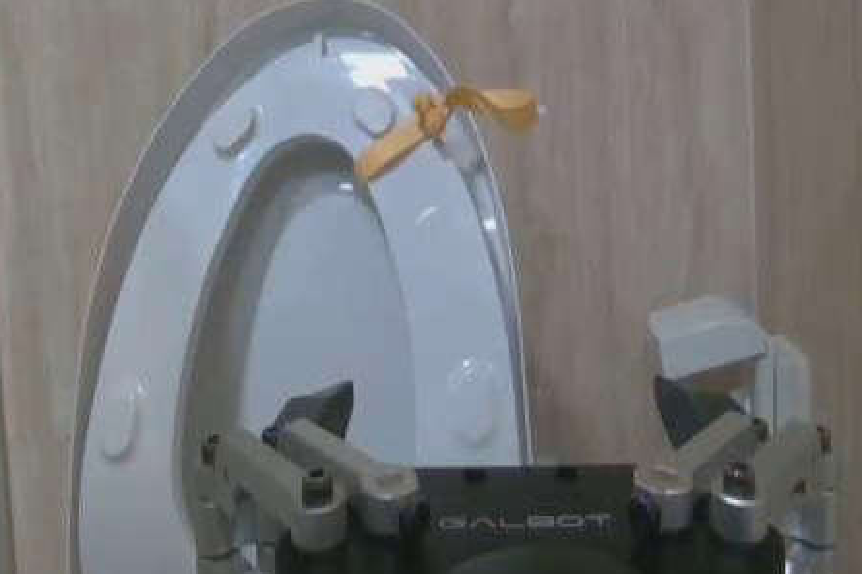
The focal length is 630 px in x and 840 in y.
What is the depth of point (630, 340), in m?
0.79
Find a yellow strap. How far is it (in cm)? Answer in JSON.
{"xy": [512, 105], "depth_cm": 50.1}
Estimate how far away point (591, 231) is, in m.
0.80
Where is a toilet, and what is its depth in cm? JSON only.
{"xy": [264, 280], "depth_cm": 56.8}
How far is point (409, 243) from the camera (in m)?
0.51
